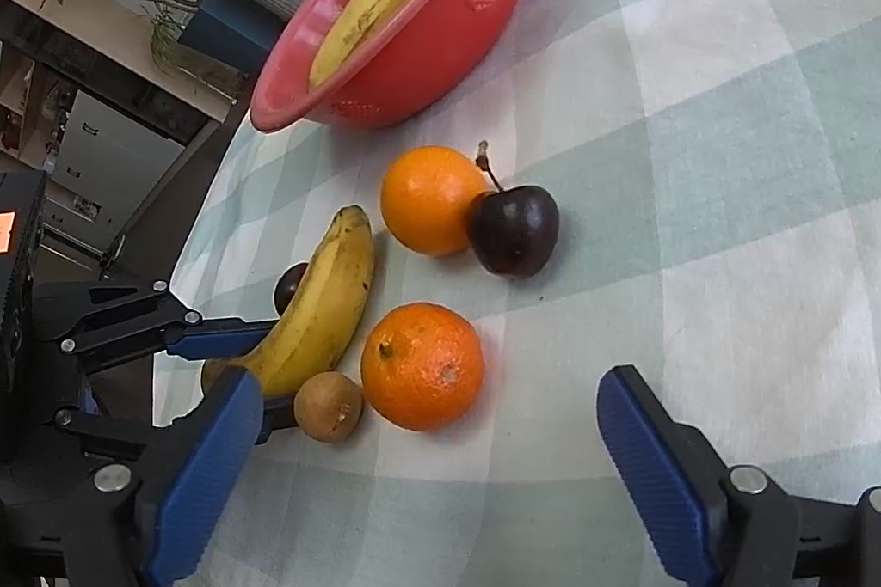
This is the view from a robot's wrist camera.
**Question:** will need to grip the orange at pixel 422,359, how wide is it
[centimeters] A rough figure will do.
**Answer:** 4 centimetres.

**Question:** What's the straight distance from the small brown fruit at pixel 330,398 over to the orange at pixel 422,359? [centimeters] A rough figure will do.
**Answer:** 6 centimetres.

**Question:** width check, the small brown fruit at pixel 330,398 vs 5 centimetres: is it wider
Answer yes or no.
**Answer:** No.

